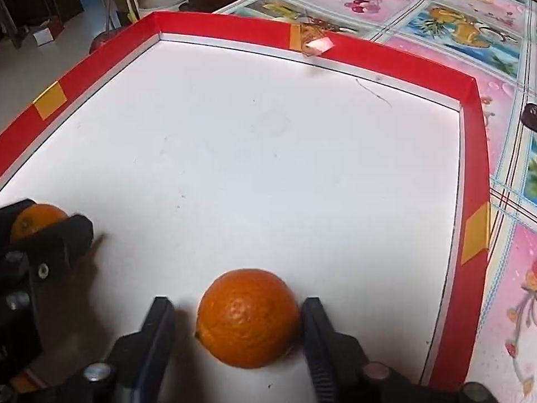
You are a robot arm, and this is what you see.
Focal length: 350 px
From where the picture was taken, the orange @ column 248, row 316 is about 4 inches away.
